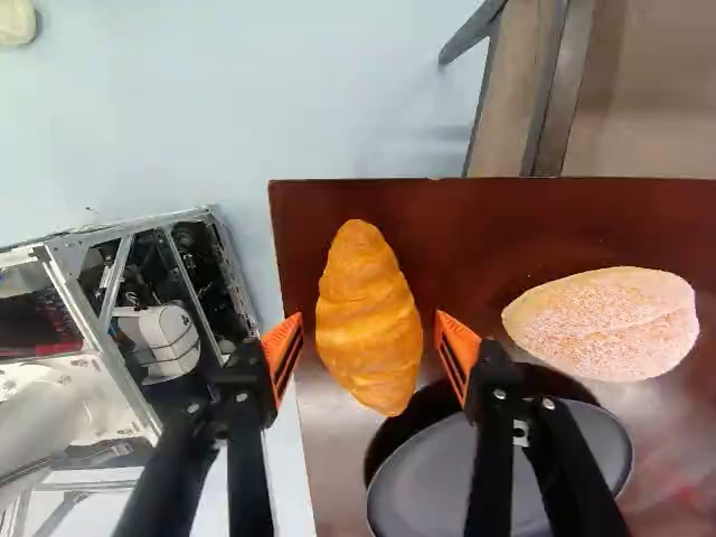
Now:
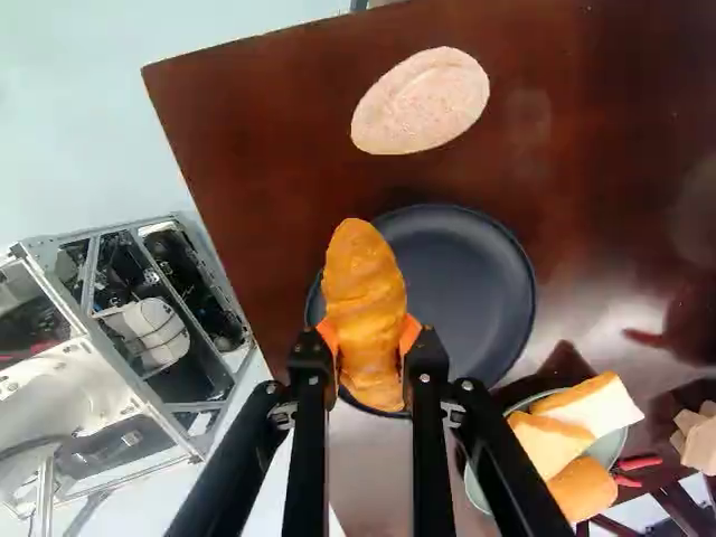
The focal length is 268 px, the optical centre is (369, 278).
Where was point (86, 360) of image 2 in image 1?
[93, 377]
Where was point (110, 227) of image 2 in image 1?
[144, 224]
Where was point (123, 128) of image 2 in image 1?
[175, 102]
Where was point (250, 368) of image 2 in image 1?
hidden
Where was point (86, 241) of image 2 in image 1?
[117, 240]
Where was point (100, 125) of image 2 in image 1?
[151, 94]
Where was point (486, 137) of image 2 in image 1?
hidden
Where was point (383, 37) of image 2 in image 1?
[577, 211]
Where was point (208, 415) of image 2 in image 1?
hidden
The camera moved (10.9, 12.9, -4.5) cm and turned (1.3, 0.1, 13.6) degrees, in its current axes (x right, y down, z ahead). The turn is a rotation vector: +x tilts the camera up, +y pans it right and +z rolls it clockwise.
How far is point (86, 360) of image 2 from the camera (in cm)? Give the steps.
Match in image 1: (93, 377)
Lens distortion: too large to triangulate
Depth ~ 47.7 cm
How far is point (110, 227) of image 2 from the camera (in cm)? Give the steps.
Match in image 1: (144, 224)
Lens distortion: small
Corrected for the turn = (144, 224) rotated by (-1.3, -0.1, -13.6) degrees = (138, 285)
Disparity in y = 285 - 227 = 58 px
Pixels from centre = 285 - 278 = 7 px
Depth = (focal length * move down - pixels from centre * move ahead) / disparity = (268 * 12.9 - 7 * (-4.5)) / 58 = (3457.2 - (-31.5)) / 58 = 3488.7 / 58 = 60.1 cm
